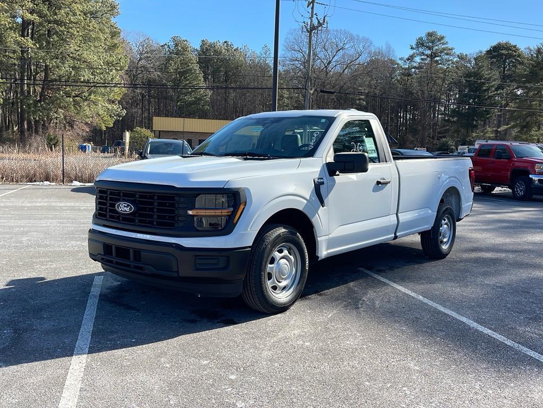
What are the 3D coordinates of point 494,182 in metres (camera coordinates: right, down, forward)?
(8.41, -0.81, 17.83)

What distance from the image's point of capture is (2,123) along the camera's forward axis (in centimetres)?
5197

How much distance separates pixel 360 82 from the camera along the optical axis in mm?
64000

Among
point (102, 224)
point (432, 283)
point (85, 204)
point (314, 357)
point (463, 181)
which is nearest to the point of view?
point (314, 357)

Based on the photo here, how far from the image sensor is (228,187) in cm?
397

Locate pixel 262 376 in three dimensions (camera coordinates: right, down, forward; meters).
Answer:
(-0.07, 1.21, 3.34)

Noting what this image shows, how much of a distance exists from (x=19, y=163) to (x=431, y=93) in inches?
2554

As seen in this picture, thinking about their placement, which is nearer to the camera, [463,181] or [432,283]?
[432,283]

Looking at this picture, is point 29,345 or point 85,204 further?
point 85,204

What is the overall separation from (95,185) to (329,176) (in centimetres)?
234

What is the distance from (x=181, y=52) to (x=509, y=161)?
224 feet

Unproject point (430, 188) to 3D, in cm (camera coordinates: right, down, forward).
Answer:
(218, -21, 649)

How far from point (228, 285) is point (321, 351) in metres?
0.95

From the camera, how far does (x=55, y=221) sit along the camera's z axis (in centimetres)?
974

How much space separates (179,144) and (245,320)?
1162 centimetres

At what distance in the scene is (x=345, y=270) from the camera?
20.6 ft

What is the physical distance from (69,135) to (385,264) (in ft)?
161

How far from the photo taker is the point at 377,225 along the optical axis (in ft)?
18.2

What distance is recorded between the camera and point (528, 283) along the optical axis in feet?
19.3

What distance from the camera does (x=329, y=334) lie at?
409 cm

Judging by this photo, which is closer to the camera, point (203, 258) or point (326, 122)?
point (203, 258)

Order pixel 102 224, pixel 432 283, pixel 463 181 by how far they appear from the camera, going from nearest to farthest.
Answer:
pixel 102 224, pixel 432 283, pixel 463 181

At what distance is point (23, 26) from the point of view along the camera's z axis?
40906 mm
